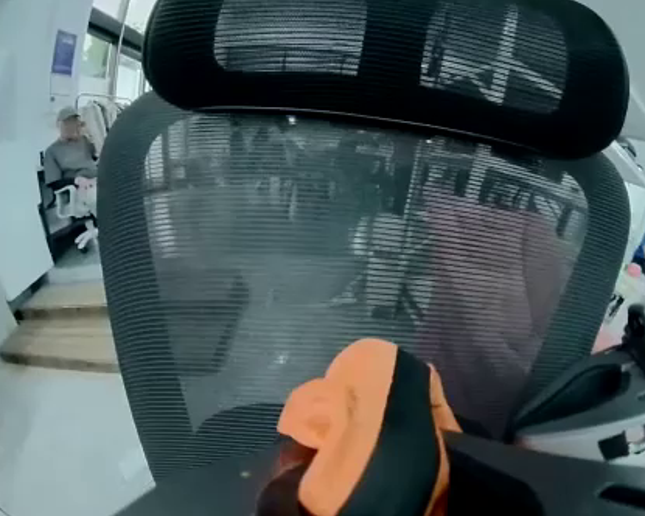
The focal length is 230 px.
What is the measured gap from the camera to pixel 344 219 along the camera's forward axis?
185 millimetres

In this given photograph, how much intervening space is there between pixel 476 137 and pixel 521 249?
110 millimetres

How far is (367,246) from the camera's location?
186 millimetres

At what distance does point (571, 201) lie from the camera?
154mm

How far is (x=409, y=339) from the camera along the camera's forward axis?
7.09 inches

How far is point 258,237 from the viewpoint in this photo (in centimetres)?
18.6

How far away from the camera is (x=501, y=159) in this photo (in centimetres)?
16.7

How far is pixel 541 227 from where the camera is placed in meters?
0.166

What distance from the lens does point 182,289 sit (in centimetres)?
18.8

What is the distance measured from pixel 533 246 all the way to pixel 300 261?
0.214 meters

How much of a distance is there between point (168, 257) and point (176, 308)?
0.042m

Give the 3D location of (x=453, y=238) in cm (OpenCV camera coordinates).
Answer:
(10.8, -2.0, 17.9)

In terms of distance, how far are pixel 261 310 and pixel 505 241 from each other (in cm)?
22.1

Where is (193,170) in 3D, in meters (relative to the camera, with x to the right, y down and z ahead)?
(-0.104, -0.072, 0.186)
